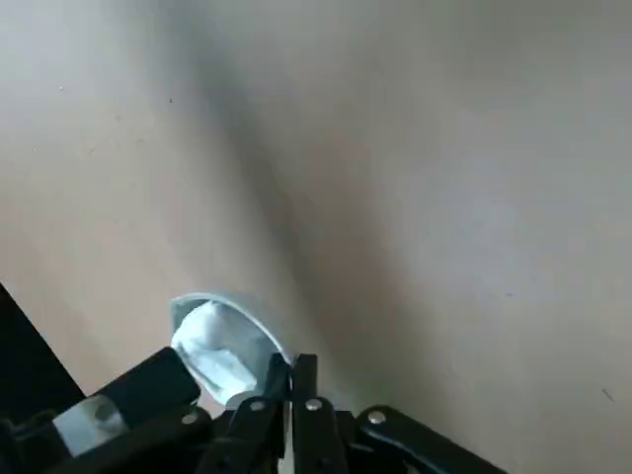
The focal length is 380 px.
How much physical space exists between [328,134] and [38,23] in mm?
371

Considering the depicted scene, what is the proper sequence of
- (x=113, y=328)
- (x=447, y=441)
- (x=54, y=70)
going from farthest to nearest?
(x=113, y=328)
(x=54, y=70)
(x=447, y=441)

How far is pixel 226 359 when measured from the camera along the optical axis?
0.519 feet

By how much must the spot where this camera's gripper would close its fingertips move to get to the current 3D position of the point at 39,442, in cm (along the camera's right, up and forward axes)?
(-15.3, -6.4, 6.6)

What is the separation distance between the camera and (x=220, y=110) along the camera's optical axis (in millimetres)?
344

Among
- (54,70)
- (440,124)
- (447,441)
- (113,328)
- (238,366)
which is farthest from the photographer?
(113,328)

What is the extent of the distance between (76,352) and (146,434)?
0.960 meters

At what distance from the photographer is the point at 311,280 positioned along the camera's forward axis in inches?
15.18

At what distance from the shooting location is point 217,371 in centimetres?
16.0

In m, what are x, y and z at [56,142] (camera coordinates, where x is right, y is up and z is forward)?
(-0.351, 0.129, 0.511)

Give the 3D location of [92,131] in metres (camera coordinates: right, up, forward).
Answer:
(-0.271, 0.129, 0.458)

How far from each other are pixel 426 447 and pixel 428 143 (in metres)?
0.217

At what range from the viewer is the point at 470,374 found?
34.0cm

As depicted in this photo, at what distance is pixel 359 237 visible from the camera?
1.085 ft

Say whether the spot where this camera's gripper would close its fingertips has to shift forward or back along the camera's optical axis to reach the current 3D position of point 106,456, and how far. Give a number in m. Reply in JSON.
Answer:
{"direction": "back", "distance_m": 0.068}

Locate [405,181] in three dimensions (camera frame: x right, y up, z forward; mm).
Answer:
(66, 43, 287)

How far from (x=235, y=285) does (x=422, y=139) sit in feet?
0.920

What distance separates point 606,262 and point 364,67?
20.4 centimetres

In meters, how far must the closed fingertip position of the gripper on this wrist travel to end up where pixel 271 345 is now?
0.015

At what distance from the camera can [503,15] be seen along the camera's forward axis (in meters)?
0.213

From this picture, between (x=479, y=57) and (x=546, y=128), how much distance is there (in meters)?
0.059

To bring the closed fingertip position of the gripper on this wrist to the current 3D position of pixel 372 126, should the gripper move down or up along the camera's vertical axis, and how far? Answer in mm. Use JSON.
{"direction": "up", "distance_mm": 137}

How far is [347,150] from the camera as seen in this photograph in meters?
0.299

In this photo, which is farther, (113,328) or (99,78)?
(113,328)

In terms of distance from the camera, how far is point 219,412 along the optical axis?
1.832 feet

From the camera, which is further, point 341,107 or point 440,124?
point 341,107
